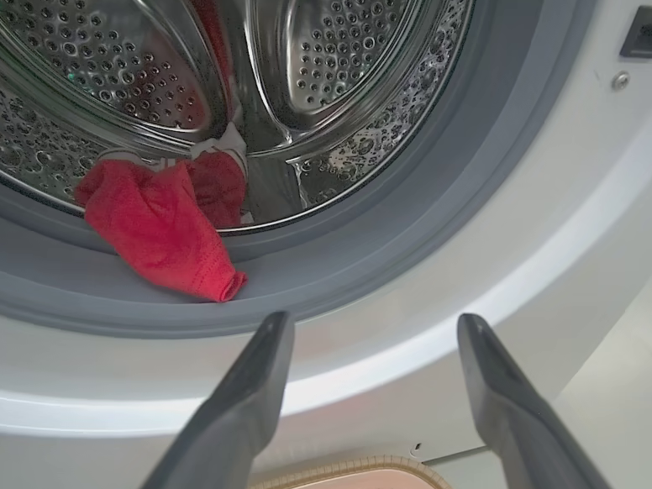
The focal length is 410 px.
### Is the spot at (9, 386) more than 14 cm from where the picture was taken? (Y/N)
Y

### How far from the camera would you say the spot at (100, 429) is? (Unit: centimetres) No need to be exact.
Relative to the camera, the spot at (100, 429) sits at a depth of 26 cm.

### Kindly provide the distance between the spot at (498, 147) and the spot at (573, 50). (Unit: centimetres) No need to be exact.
The segment joining the spot at (498, 147) and the spot at (573, 50) has a length of 5 cm.

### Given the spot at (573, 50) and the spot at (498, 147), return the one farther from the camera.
Comparing the spot at (498, 147) and the spot at (573, 50), the more distant object is the spot at (498, 147).

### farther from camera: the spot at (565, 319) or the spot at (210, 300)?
Of the spot at (565, 319) and the spot at (210, 300), the more distant from the viewpoint is the spot at (565, 319).

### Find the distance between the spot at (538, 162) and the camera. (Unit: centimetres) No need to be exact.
Relative to the camera, the spot at (538, 162) sits at a depth of 20 cm.

